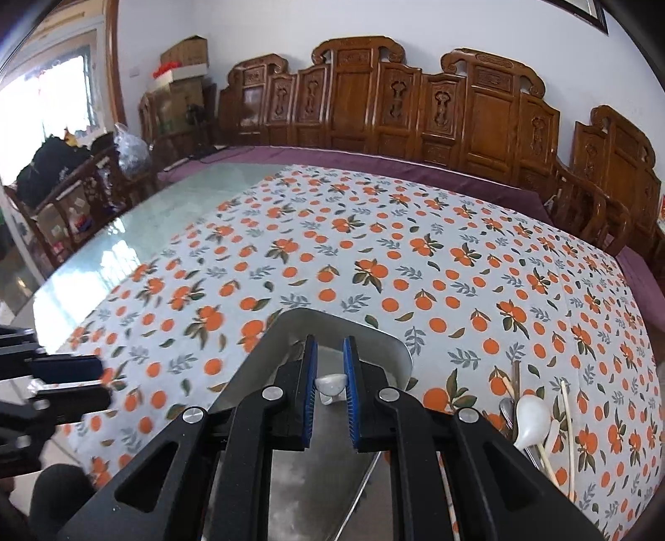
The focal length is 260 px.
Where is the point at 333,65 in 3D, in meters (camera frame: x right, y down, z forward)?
(0.006, -1.120, 1.083)

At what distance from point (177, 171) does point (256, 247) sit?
123.6 centimetres

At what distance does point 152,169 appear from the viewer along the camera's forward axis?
1.311 metres

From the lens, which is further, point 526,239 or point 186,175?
point 186,175

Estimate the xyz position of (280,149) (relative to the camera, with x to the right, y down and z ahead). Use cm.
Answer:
(-29.7, -69.1, 133.8)

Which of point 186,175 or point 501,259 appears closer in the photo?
point 501,259

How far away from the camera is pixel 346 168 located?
1.021 metres

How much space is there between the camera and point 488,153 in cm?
94.4

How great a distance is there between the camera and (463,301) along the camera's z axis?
0.984ft

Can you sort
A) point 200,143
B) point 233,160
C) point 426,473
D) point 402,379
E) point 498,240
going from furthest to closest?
1. point 200,143
2. point 233,160
3. point 498,240
4. point 402,379
5. point 426,473

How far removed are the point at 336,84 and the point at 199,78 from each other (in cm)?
114.1

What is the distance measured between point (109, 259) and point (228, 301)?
37.2 centimetres

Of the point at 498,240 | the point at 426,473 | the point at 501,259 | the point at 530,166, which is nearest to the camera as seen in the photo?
the point at 426,473

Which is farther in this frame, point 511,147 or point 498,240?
point 511,147

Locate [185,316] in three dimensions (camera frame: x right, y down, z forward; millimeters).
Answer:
(-190, 58, 292)

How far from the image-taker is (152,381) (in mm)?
217

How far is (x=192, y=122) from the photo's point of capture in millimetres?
1381

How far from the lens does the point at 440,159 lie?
1.069 metres

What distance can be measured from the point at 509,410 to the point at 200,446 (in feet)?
0.874

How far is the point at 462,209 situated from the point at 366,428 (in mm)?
536

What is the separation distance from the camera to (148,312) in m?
0.295

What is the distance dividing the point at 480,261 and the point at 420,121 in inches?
39.19

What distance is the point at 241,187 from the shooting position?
0.613 m
